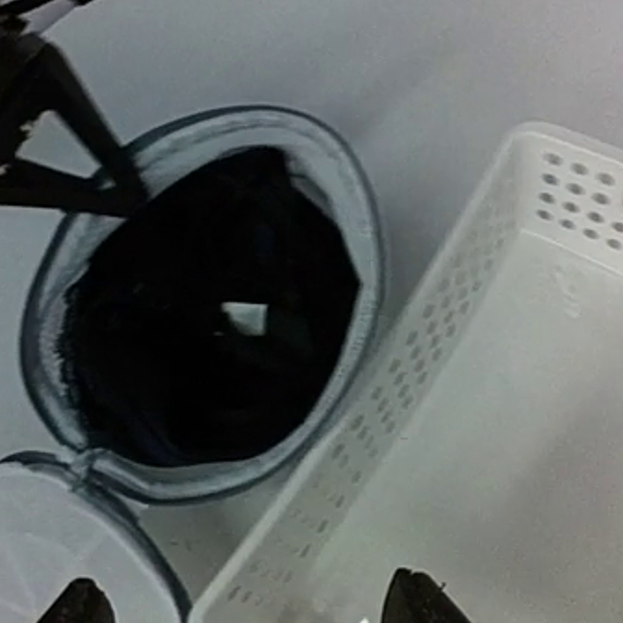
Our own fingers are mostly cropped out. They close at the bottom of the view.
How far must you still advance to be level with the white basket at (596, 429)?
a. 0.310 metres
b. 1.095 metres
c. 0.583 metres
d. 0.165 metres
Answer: d. 0.165 metres
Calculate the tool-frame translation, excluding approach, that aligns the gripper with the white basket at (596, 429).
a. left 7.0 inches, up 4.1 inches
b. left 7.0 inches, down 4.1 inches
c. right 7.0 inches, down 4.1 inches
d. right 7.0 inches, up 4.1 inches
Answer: c. right 7.0 inches, down 4.1 inches
